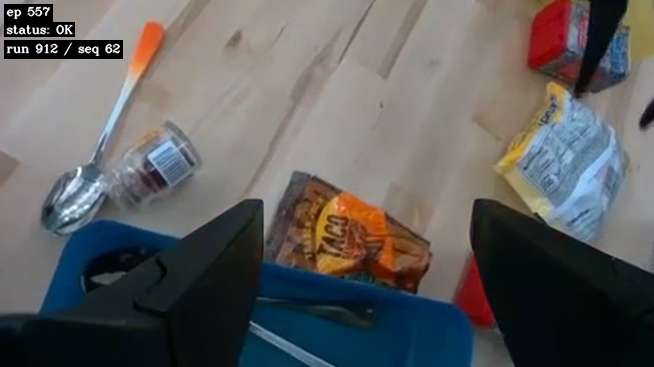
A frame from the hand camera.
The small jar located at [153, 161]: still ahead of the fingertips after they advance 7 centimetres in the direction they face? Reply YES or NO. YES
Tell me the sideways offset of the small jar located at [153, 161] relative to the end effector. That's 12.4 centimetres to the left.
